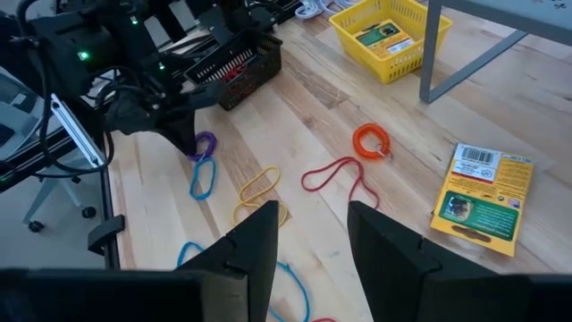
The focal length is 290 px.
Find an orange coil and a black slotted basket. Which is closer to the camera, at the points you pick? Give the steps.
Orange coil: at (370, 128), depth ≈ 39.0 cm
Black slotted basket: at (227, 67), depth ≈ 55.9 cm
Compare the depths: 39.0 < 55.9
Answer: orange coil
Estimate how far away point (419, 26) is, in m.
0.44
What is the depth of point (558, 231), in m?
0.27
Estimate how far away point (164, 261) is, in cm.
37.2
